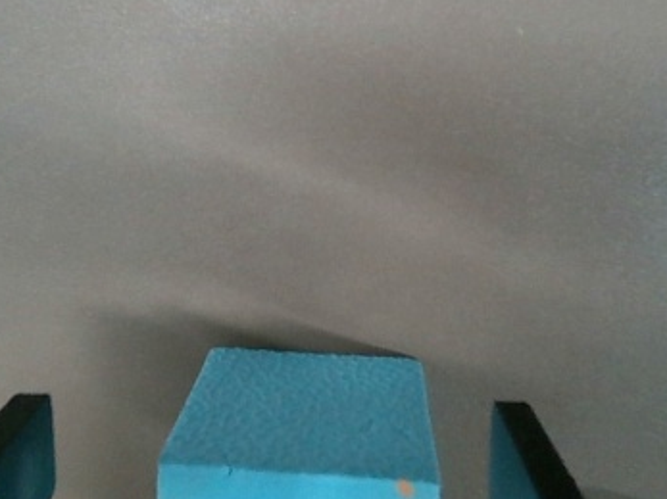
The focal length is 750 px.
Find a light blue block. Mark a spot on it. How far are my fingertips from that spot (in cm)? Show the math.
Where the fingertips would meet: at (272, 439), depth ≈ 16.4 cm
Light blue block: at (298, 461), depth ≈ 15.7 cm
Forward = object depth − fingertip depth = 15.7 − 16.4 = -0.7 cm
Right of the fingertips ≈ 0.6 cm
Down from the fingertips ≈ 0.2 cm
Distance = √(forward² + right² + down²) = √((-0.7)² + 0.6² + 0.2²) = 0.9 cm
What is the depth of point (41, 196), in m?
0.205
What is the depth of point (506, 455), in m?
0.137
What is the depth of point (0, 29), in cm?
19.8
